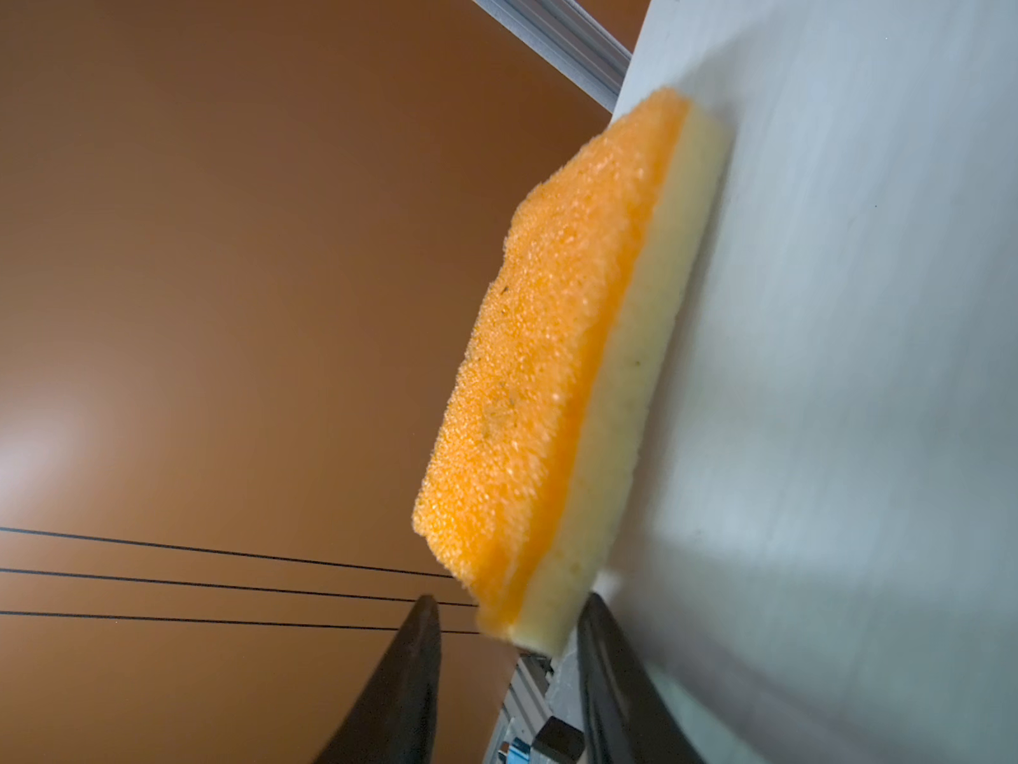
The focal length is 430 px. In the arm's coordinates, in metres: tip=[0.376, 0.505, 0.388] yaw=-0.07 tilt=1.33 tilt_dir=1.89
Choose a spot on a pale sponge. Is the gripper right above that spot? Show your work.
Pale sponge: at (528, 481)
Where the gripper would land: (502, 615)
Error right in the picture ≈ 0.017 m
Error up in the picture ≈ 0.022 m
Picture right, in the arm's axes = (cos(yaw), sin(yaw)) = (cos(-0.07), sin(-0.07)) = (0.998, -0.070)
Picture up, in the arm's axes = (-sin(yaw), cos(yaw)) = (0.070, 0.998)
Move = error right * picture right + error up * picture up = 0.017 * (0.998, -0.070) + 0.022 * (0.070, 0.998) = (0.019, 0.021) m
New position = tip + move = (0.376, 0.505) + (0.019, 0.021) = (0.395, 0.526) m
Length of the move = sqrt(0.019^2 + 0.021^2) = 0.028 m
Lined up (within 0.02 m)? 0.028 >= 0.02, so no
